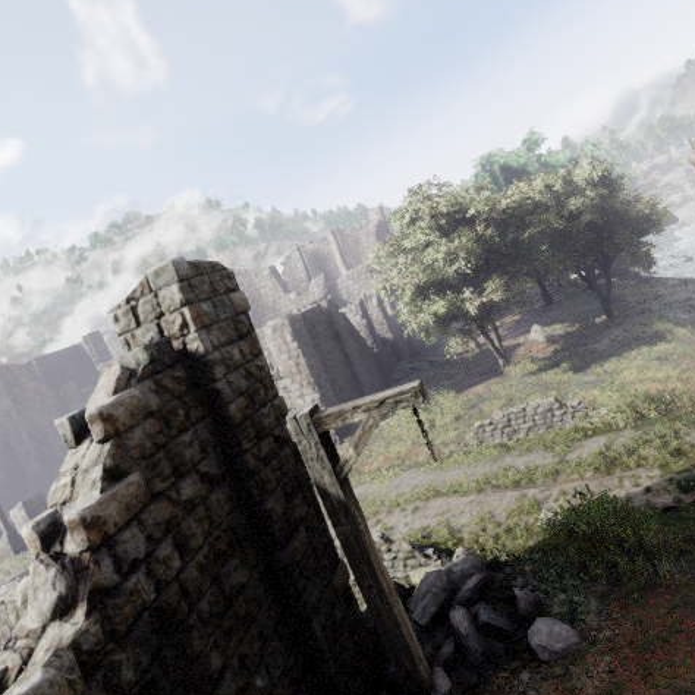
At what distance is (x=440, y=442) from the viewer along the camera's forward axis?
1620 centimetres

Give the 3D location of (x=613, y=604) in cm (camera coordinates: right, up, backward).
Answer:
(396, -381, -727)

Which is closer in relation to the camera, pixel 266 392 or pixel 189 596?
pixel 189 596

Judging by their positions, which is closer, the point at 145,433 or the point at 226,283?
the point at 145,433

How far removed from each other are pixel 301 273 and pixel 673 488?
4286cm

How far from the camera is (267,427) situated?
713 cm

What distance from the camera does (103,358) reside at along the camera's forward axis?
5010 centimetres

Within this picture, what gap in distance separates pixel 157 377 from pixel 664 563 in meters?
7.97

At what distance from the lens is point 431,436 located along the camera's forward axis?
663 inches

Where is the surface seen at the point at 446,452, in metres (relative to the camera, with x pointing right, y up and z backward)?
(3.14, -3.29, -15.20)

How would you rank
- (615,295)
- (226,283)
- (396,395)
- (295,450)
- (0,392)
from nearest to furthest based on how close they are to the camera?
1. (396,395)
2. (226,283)
3. (295,450)
4. (615,295)
5. (0,392)

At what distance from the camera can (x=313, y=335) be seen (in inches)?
860

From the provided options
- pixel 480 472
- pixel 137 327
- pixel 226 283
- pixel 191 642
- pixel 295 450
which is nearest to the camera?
pixel 191 642

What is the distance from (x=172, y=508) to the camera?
5472mm

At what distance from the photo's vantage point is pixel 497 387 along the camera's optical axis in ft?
62.2

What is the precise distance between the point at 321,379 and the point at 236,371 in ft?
45.0

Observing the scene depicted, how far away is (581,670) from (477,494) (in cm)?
525

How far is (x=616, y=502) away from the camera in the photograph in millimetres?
8440

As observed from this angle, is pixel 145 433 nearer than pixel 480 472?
Yes

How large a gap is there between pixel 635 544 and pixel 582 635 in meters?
1.80

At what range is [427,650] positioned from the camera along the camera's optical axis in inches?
303

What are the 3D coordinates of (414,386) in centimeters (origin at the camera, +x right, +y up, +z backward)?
(67, -38, -480)

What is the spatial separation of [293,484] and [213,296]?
10.1 ft
